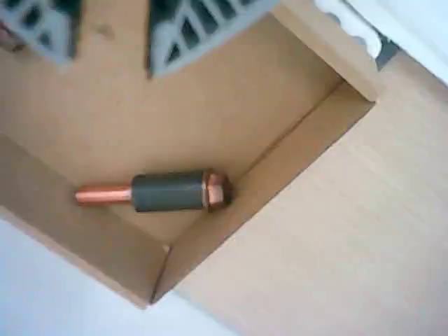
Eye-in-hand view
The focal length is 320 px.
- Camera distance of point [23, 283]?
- 26.3 cm
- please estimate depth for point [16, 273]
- 26.3 cm
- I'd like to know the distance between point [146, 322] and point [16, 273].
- 11.5 cm
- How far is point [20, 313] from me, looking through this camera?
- 25.8 cm
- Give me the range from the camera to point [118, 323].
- 26.5 cm
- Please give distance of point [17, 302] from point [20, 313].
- 0.9 cm
